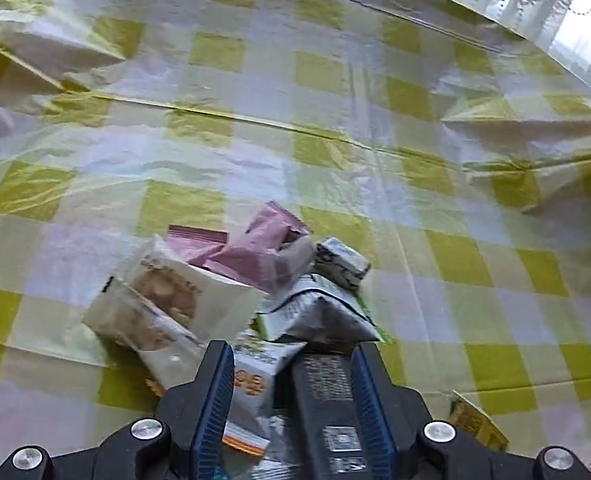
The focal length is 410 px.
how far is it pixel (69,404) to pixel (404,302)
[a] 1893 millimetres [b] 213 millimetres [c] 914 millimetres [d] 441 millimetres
b
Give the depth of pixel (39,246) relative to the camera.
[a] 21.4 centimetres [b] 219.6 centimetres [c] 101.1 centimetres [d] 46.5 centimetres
a
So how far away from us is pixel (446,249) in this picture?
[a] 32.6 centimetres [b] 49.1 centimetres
a
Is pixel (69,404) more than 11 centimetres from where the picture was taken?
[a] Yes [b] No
a
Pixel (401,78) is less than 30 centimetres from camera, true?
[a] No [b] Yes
a
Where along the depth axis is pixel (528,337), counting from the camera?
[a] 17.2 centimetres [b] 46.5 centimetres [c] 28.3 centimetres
c
